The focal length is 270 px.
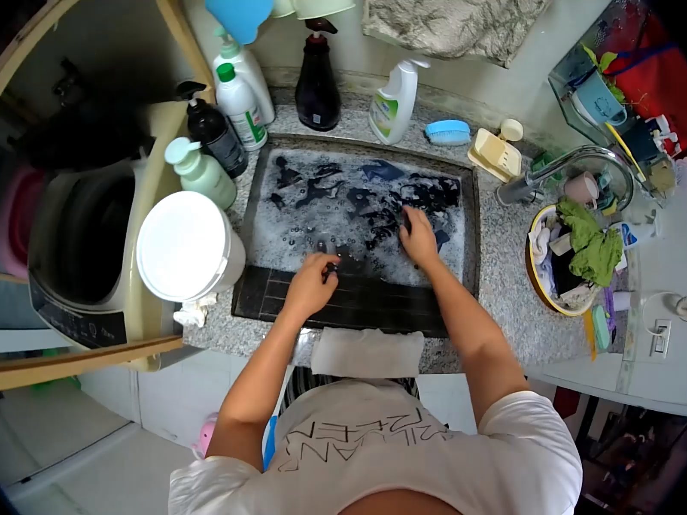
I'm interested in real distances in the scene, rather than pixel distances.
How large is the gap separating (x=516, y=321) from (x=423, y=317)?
23.3 centimetres

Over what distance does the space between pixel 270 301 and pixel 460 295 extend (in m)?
0.367

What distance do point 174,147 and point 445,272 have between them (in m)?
0.489

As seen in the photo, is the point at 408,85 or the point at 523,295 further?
the point at 523,295

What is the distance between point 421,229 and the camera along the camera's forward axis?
0.512 metres

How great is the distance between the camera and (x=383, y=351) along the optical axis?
18.40 inches

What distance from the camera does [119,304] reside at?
1.086ft

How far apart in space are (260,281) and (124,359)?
1.076ft

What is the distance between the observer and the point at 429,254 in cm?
48.2

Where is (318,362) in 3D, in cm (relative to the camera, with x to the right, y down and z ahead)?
(-4.5, 19.2, 45.7)

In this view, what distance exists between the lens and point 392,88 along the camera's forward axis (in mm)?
400

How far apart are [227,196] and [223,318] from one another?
235mm

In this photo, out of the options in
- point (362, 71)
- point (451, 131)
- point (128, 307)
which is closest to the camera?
point (128, 307)

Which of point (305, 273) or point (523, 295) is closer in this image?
point (305, 273)

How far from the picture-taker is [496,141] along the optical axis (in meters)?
0.521

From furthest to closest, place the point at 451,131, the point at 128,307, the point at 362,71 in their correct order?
1. the point at 451,131
2. the point at 362,71
3. the point at 128,307

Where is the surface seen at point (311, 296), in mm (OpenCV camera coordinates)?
(-49, 61, 406)

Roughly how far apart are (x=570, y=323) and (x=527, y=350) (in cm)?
19.7

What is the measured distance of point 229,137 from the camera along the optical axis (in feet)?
1.332

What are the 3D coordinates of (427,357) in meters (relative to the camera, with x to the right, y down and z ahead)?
(0.167, 0.196, 0.478)

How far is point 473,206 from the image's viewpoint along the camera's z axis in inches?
22.29

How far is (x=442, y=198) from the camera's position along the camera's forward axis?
2.094ft
